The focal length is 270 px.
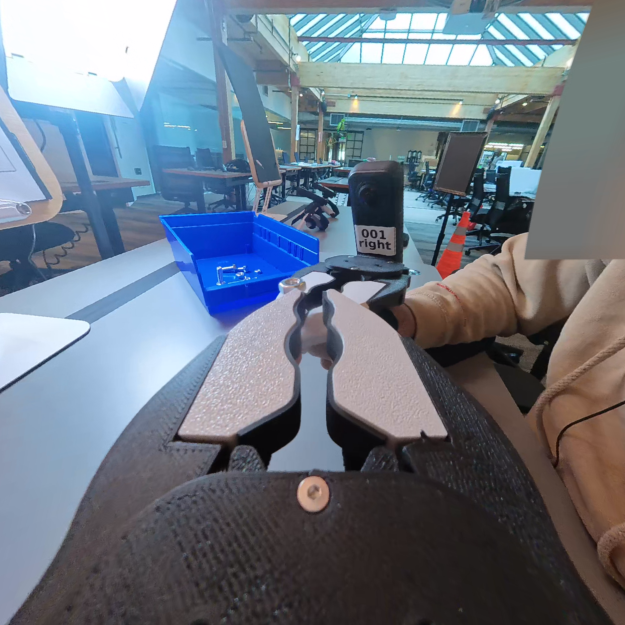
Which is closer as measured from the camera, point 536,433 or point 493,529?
point 493,529

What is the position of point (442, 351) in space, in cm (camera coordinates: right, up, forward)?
(17.1, -5.2, 35.0)

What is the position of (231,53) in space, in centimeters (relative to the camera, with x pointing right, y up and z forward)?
(-29.5, 94.7, 98.0)

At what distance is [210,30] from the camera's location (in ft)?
14.832

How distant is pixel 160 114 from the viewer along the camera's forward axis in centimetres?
495.7

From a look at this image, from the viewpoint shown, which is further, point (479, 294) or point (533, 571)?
point (479, 294)

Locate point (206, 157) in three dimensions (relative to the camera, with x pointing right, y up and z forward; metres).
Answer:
(-1.602, 2.342, 4.060)

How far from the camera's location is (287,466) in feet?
0.742

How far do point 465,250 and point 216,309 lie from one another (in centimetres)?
388.1

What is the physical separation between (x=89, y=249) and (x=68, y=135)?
2790 millimetres

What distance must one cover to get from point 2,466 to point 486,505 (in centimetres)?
33.2

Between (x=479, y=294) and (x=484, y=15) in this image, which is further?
(x=484, y=15)

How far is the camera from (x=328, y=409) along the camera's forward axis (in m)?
0.073

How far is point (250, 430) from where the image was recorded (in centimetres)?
6.5

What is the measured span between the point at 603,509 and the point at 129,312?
1.844 ft

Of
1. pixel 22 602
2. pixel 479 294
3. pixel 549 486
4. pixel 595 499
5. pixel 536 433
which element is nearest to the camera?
pixel 22 602

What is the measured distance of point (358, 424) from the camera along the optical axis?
0.219 ft

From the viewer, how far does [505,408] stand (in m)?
0.293

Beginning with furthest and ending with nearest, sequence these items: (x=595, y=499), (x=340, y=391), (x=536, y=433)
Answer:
(x=536, y=433), (x=595, y=499), (x=340, y=391)

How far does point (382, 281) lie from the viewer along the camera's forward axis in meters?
0.211

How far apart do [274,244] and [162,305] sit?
266mm

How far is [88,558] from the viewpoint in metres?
0.045
